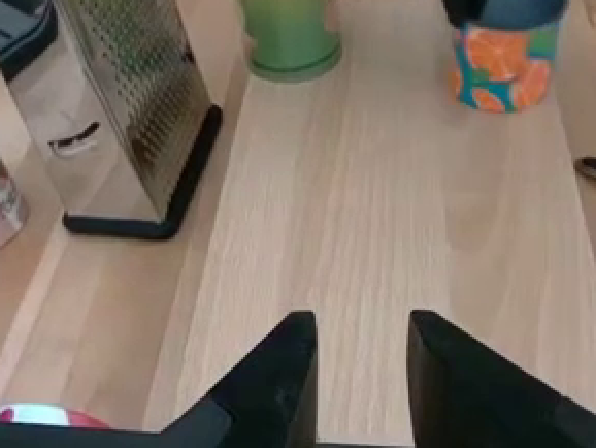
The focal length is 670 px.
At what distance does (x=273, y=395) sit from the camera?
7.4 cm

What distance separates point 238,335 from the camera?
319 mm

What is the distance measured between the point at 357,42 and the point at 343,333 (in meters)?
0.233

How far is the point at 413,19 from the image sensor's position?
47.6cm

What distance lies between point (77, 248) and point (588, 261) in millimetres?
299

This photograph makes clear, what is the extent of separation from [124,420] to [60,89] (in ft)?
0.573

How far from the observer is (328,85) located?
1.433 ft

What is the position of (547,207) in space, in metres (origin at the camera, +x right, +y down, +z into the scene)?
(0.132, -0.009, 0.354)

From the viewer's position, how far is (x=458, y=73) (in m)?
0.406

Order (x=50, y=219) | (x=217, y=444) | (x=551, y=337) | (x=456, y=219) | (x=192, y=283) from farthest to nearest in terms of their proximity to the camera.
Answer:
(x=50, y=219), (x=192, y=283), (x=456, y=219), (x=551, y=337), (x=217, y=444)

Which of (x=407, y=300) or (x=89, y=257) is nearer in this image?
(x=407, y=300)

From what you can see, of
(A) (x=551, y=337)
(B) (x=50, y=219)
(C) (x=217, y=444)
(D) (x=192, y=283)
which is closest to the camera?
(C) (x=217, y=444)

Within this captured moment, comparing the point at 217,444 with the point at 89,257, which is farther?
the point at 89,257

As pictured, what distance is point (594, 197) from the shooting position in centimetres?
41.3

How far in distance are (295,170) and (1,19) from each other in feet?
0.564

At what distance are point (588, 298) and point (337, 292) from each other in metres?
0.119

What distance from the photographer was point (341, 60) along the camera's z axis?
0.454m

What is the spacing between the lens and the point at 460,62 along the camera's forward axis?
0.397m

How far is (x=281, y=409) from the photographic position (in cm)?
7.1

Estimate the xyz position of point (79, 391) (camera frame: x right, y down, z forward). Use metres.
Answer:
(-0.118, 0.090, 0.359)

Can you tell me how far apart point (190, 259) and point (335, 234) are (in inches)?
4.07

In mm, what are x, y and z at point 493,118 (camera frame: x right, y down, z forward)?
(118, -63, 402)

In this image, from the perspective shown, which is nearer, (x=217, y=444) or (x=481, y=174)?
(x=217, y=444)
